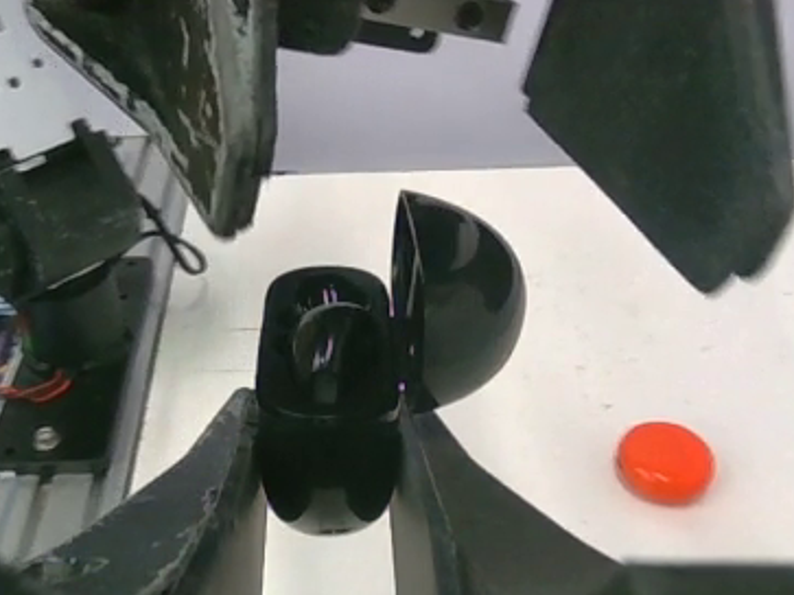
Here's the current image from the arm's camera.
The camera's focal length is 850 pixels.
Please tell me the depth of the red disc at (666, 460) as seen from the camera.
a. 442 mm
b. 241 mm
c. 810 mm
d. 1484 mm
a.
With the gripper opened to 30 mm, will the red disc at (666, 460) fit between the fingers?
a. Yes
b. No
b.
